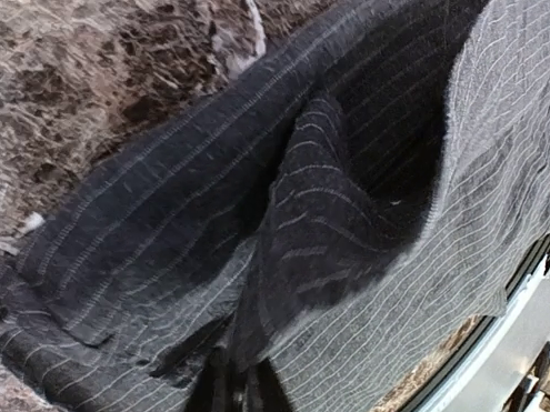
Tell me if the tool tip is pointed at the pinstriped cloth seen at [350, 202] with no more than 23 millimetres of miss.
No
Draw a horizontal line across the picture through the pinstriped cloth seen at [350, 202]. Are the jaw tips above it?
No
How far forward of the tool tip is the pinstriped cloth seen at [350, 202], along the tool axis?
2.7 inches
